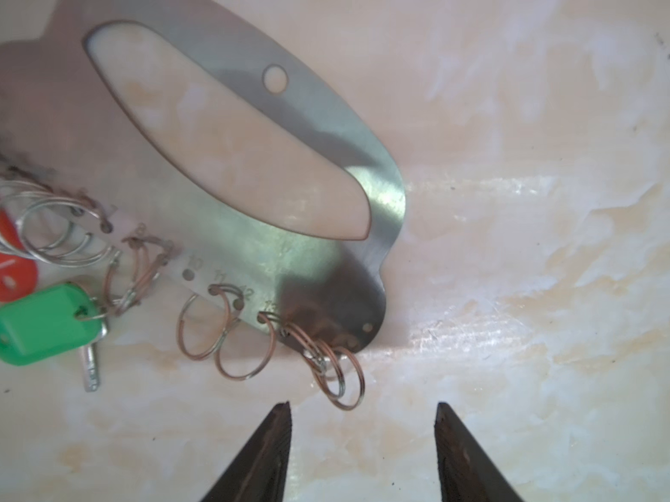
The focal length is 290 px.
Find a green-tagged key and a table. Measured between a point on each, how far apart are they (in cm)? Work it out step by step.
Green-tagged key: at (37, 324), depth: about 10.3 cm
Table: at (581, 267), depth: about 11.6 cm
Offset in the image plane: about 20.6 cm
Depth offset = 11.6 - 10.3 = 1.3 cm
Distance = sqrt(offset in the image plane^2 + depth offset^2) = sqrt(20.6^2 + 1.3^2) = 20.6 cm
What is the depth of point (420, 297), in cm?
11.5
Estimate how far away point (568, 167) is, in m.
0.107
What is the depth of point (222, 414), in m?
0.123
